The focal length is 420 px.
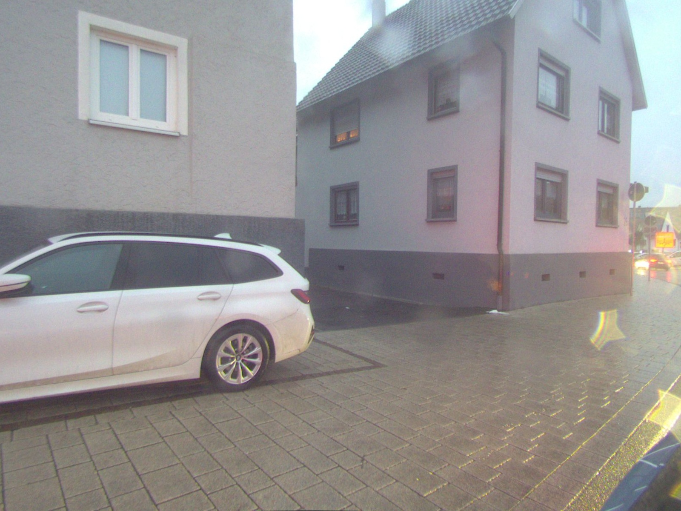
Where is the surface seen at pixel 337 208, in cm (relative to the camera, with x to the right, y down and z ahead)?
(-12, -170, 1570)

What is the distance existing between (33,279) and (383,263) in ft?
36.1

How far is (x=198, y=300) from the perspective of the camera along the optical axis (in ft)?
12.3

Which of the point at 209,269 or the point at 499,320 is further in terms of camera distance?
the point at 499,320

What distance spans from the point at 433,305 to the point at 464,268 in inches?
53.5

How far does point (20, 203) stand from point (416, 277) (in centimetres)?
982

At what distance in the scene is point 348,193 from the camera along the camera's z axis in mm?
15168

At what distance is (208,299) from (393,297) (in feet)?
31.6

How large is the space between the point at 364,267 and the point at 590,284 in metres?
6.72

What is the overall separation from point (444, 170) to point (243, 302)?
359 inches

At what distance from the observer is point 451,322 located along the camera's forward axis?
8.20m

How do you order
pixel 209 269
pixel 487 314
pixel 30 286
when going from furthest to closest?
pixel 487 314, pixel 209 269, pixel 30 286

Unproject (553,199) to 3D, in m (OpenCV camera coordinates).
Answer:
(5.93, -1.49, 12.19)

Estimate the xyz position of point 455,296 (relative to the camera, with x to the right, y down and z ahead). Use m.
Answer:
(3.01, 1.04, 11.38)

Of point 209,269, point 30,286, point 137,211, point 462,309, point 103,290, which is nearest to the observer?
point 30,286

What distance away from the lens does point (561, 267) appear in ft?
38.9

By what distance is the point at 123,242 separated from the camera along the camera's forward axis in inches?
142

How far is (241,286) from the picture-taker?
4062 millimetres

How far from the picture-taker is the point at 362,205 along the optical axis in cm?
1434

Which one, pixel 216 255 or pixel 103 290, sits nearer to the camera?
pixel 103 290

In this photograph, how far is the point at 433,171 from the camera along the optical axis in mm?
12048

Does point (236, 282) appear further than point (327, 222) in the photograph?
No

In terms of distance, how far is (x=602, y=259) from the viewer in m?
13.6
